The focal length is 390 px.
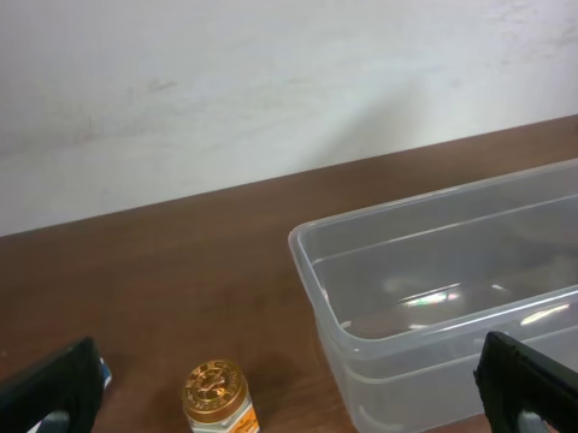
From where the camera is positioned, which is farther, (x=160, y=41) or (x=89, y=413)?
(x=160, y=41)

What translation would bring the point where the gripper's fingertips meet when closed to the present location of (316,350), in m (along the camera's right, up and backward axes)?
(0.022, -0.075, -0.222)

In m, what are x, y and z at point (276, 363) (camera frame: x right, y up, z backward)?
(-0.010, -0.117, -0.311)

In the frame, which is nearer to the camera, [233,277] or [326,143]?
[233,277]

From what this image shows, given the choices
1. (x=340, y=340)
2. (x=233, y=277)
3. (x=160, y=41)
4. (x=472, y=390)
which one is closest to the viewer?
(x=340, y=340)

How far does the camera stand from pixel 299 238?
0.917 ft

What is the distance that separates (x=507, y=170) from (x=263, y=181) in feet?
1.191

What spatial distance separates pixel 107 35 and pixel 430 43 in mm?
462

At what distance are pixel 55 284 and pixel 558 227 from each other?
531 millimetres

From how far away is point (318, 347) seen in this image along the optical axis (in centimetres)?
32.0

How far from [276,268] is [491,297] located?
0.210 meters

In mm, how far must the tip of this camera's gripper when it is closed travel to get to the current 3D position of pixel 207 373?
172

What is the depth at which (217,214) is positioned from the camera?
55.5 cm

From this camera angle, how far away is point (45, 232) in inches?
22.96

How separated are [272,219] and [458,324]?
0.345 metres

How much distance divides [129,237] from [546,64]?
0.718 meters

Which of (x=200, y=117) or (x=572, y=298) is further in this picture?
(x=200, y=117)

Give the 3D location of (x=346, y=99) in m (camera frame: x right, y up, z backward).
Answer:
(0.089, 0.182, -0.607)

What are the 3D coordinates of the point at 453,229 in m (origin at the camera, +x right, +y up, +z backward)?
(0.138, -0.011, -0.324)

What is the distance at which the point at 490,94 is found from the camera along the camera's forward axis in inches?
25.62

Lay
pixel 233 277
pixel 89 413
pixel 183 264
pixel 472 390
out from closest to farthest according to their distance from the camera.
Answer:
pixel 89 413 → pixel 472 390 → pixel 233 277 → pixel 183 264

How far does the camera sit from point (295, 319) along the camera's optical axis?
35.2 centimetres

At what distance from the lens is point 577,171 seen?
324 millimetres

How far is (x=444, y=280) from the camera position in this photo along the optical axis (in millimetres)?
349

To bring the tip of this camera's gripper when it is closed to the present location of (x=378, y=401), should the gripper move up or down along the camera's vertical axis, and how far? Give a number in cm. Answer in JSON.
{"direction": "down", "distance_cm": 7.0}

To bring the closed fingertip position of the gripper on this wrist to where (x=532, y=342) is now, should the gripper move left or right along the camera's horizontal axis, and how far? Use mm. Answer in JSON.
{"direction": "right", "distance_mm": 135}

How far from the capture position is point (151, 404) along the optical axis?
0.964 feet
